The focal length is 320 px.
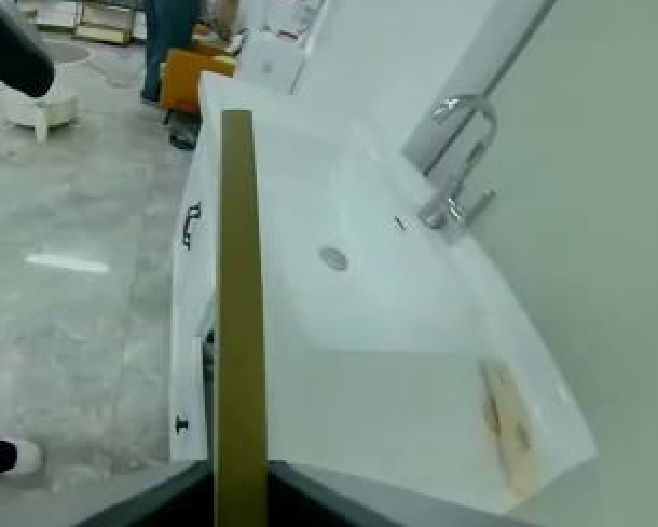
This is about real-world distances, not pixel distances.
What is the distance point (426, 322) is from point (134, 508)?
57.1 centimetres

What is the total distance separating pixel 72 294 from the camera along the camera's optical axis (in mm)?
935

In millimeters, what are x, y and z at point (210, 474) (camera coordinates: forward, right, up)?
(86, -35, -67)

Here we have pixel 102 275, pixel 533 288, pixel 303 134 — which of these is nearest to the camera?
pixel 533 288

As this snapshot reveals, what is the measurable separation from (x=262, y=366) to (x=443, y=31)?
999 millimetres

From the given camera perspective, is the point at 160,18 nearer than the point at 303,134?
No

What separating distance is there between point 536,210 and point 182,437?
85.8 centimetres

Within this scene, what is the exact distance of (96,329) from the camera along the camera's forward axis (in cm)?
90.5

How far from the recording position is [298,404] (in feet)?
0.873

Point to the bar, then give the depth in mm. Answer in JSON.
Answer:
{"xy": [236, 333], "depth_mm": 104}

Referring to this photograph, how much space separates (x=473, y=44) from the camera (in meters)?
0.721

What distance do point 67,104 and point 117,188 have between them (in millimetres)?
703

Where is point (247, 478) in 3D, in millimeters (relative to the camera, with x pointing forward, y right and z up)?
(88, -23, -68)

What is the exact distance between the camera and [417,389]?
375 mm

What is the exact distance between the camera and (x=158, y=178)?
1.635 meters

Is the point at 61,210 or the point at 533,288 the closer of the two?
the point at 533,288

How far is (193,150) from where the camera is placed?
79.49 inches

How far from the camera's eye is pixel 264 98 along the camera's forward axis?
83.8cm
